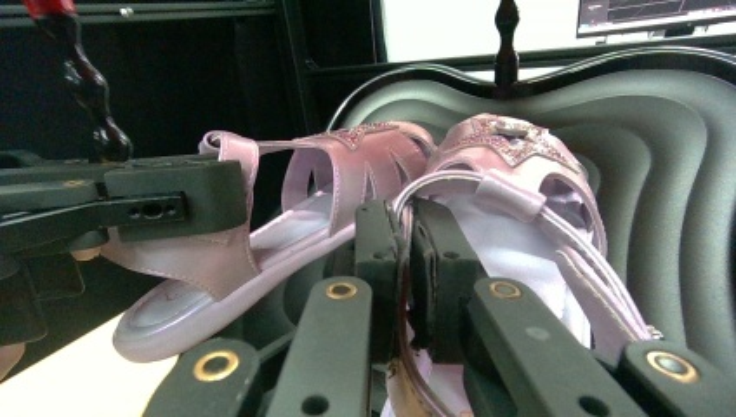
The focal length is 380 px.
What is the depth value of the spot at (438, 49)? around 1.470 m
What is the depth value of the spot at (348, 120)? around 0.328 m
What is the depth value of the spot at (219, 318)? around 0.145 m
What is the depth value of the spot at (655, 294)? around 0.158 m
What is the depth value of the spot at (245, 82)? around 1.246 m
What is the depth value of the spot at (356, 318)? around 0.063 m
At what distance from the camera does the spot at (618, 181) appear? around 0.196 m
